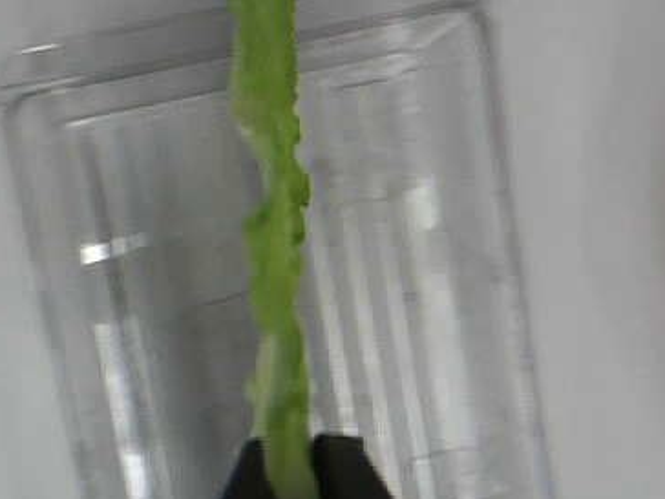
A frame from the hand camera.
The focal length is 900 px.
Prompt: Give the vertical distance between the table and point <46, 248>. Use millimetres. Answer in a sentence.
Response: Its height is 0mm.

